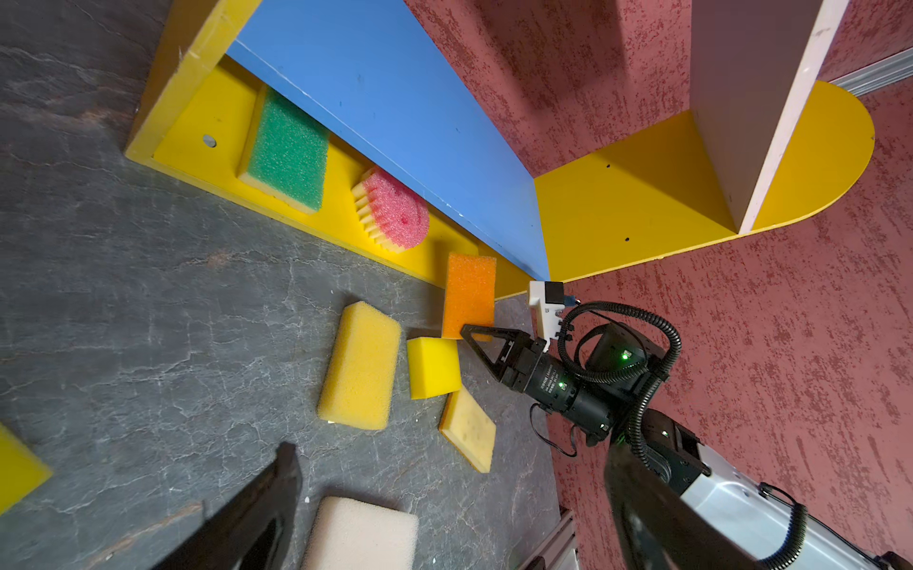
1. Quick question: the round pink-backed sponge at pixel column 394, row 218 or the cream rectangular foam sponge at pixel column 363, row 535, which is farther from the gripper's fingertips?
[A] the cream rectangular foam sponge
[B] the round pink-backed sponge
B
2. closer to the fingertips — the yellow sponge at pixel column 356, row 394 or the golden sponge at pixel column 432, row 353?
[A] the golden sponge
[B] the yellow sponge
B
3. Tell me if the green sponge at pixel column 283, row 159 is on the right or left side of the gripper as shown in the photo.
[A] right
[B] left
B
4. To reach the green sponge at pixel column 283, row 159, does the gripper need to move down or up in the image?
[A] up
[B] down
A
